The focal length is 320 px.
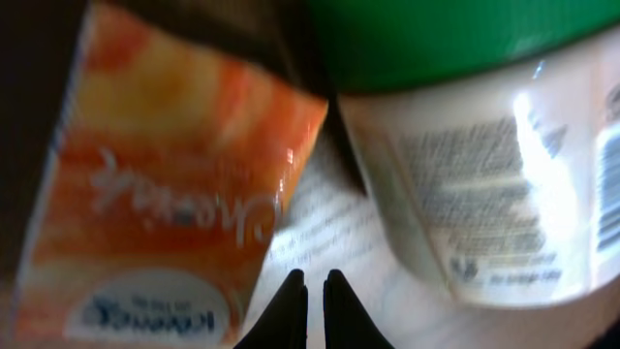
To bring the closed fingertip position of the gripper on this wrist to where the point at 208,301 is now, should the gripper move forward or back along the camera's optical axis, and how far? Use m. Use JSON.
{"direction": "back", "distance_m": 0.017}

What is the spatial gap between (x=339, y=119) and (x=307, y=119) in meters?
0.036

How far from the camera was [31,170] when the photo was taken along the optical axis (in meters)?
0.082

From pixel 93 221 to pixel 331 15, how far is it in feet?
0.209

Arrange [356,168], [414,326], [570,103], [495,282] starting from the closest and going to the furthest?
[570,103], [495,282], [356,168], [414,326]

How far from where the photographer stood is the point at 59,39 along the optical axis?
0.075 metres

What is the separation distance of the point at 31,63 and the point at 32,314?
0.058 m

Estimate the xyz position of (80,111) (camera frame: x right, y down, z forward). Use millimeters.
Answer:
(-43, -12, 58)

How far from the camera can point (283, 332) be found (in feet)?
0.206

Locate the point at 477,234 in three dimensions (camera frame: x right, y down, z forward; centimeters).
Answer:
(3.3, 1.2, 6.3)

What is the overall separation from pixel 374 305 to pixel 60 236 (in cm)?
12.0

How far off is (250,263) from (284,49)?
2.43 inches

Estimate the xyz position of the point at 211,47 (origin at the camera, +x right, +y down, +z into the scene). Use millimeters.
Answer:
(-28, -35, 87)

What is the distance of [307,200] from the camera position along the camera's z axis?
0.370 feet

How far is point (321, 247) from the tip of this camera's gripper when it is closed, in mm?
27

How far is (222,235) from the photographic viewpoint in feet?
0.241

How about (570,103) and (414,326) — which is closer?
(570,103)

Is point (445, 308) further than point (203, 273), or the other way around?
point (445, 308)

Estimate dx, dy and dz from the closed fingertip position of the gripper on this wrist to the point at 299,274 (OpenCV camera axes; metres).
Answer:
(-0.003, -0.003, 0.000)

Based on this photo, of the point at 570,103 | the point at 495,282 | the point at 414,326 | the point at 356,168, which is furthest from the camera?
the point at 414,326

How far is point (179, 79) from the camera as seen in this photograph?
0.061m

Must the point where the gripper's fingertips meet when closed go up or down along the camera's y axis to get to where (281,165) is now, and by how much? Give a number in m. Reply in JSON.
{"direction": "up", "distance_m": 0.036}

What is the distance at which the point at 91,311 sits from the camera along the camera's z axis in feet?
0.228

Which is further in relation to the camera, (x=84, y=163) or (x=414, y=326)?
(x=414, y=326)

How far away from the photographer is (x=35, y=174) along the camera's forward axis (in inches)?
3.23

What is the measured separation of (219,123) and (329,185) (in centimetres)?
5.6

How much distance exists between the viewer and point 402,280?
14.2 centimetres
